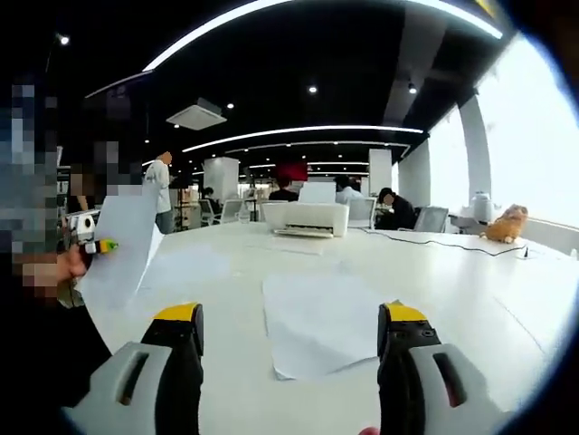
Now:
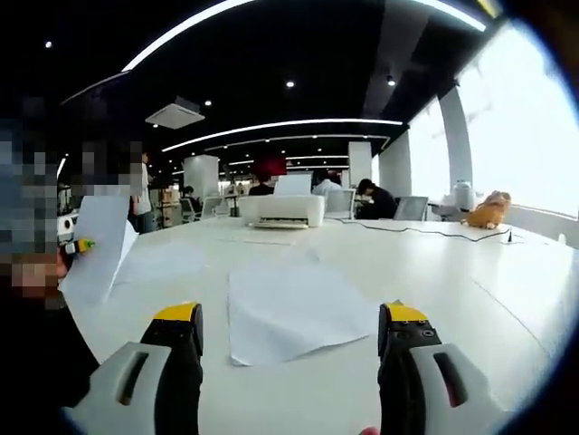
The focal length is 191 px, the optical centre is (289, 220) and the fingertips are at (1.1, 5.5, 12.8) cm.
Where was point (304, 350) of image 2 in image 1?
[344, 362]
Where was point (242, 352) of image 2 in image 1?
[285, 365]
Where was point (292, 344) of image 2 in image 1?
[333, 357]
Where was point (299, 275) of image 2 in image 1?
[331, 287]
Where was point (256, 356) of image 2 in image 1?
[299, 369]
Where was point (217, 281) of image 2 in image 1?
[250, 289]
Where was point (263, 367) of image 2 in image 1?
[306, 380]
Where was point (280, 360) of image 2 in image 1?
[322, 372]
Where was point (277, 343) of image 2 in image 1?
[318, 356]
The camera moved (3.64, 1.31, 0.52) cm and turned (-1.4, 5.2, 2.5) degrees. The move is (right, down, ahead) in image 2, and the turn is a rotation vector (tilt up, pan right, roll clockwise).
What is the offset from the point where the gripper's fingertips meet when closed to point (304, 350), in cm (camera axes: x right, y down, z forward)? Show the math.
Match in image 1: (344, 362)
Lens distortion: too large to triangulate
Depth by eye ≈ 16.5 cm
Right of the camera ≈ 1.5 cm
Down from the camera ≈ 13.5 cm
From the fingertips = (right, down, depth) − fingertips = (1.5, 13.5, 16.5) − (1.1, 5.5, 12.8) = (0.4, 8.0, 3.7) cm
If I closed now, would that point be between the fingertips? no
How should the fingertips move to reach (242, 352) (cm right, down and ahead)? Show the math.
Match in image 1: (285, 365)
Lens distortion: too large to triangulate
Depth by eye ≈ 15.9 cm
Right of the camera ≈ -4.9 cm
Down from the camera ≈ 13.7 cm
From the fingertips = (right, down, depth) − fingertips = (-4.9, 13.7, 15.9) − (1.1, 5.5, 12.8) = (-6.0, 8.2, 3.1) cm
If I closed now, would that point be between the fingertips? no
